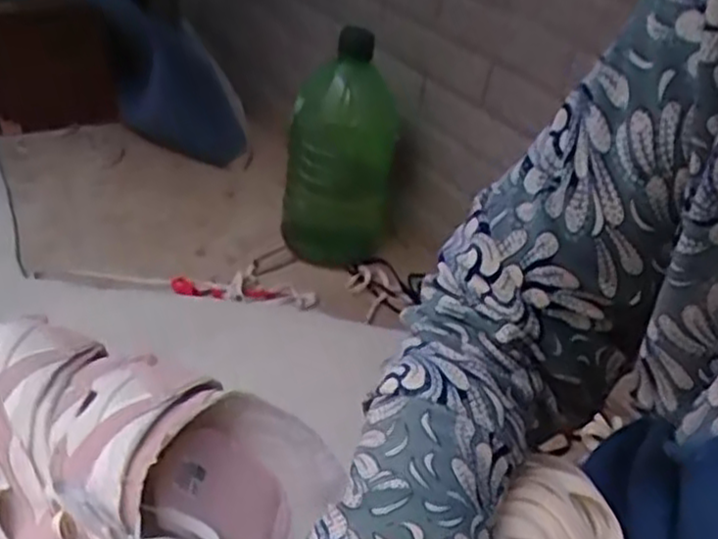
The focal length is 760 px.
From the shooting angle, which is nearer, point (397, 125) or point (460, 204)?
point (397, 125)

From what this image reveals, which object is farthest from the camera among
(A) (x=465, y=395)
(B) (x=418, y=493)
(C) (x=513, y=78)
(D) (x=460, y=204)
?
(D) (x=460, y=204)

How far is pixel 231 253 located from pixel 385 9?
442mm

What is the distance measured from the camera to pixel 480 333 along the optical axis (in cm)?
31.5

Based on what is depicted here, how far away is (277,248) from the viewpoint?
4.129 ft

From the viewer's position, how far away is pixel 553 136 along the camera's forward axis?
309 millimetres

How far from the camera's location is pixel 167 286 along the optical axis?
1.160 meters

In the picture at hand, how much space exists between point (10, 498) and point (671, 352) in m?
0.473

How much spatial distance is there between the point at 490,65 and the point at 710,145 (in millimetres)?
824

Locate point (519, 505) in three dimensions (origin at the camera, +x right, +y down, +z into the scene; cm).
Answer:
(6.6, 9.7, 31.3)

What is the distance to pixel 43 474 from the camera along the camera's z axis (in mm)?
543

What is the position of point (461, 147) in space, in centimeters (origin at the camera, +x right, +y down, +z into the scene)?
(18.2, -21.6, 135.2)

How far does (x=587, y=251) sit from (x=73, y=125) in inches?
55.59

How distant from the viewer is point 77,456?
506 mm

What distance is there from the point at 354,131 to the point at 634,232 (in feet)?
2.790

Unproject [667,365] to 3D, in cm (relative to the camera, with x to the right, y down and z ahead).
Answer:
(12.2, 3.8, 30.1)

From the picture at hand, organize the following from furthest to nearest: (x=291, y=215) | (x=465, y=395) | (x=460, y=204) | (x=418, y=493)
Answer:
1. (x=460, y=204)
2. (x=291, y=215)
3. (x=465, y=395)
4. (x=418, y=493)

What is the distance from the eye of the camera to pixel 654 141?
0.885 ft

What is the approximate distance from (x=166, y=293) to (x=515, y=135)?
0.561 meters

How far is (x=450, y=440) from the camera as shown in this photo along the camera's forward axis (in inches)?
11.40

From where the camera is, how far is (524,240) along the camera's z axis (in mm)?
314

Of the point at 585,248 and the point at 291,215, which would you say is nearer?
the point at 585,248
